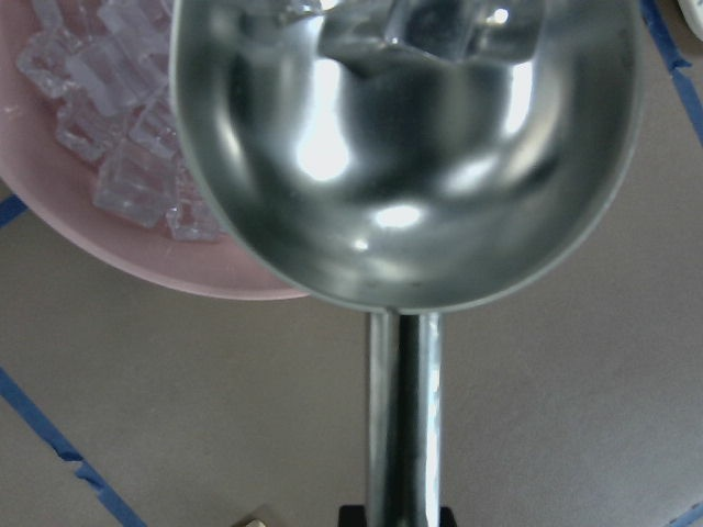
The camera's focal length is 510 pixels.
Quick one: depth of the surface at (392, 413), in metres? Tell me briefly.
I'd say 0.107 metres.

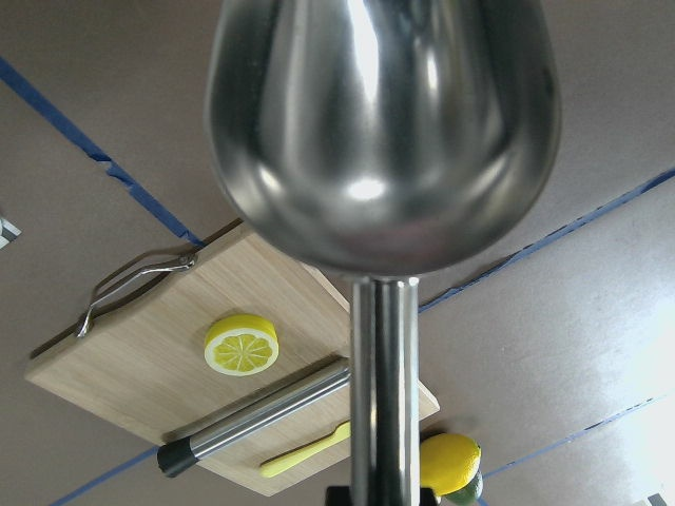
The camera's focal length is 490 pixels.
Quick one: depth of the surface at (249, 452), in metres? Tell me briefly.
I'd say 0.518 metres.

